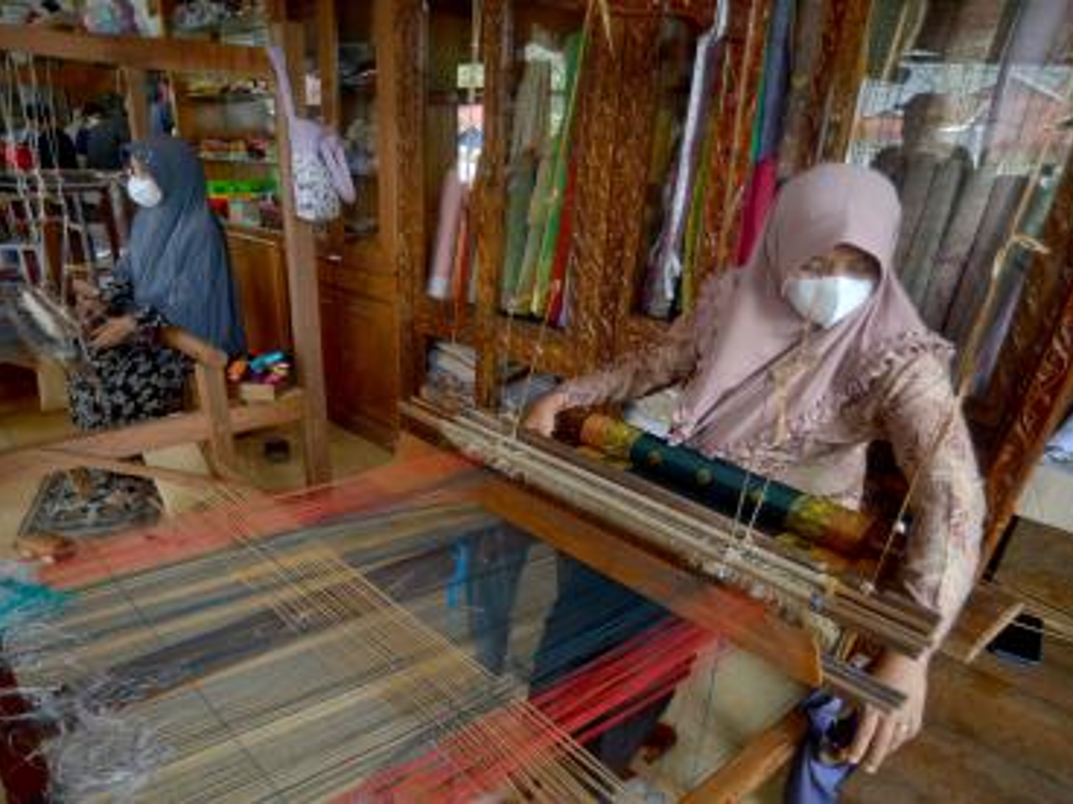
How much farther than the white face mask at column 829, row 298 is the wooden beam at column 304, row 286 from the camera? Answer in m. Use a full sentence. From the camera, the wooden beam at column 304, row 286 is more distant than the white face mask at column 829, row 298 by 0.89 meters.
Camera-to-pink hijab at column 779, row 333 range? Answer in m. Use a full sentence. Seen from the camera, the pink hijab at column 779, row 333 lies at a depth of 1.39 meters.
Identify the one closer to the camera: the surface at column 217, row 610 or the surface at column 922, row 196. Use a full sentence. Of the surface at column 217, row 610 and the surface at column 922, row 196, the shallower in depth is the surface at column 217, row 610.
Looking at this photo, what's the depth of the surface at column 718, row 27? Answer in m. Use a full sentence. The z-distance from the camera to the surface at column 718, row 27 is 1.84 meters.
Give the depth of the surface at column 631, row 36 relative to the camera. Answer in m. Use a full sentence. The distance between the camera and the surface at column 631, row 36 comes out to 1.98 meters.
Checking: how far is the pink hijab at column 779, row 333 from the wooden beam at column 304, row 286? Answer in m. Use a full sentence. The direct distance between the pink hijab at column 779, row 333 and the wooden beam at column 304, row 286 works out to 1.26 meters.
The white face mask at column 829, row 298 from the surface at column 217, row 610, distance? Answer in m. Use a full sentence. A straight line from the white face mask at column 829, row 298 to the surface at column 217, row 610 would be 1.06 meters long.
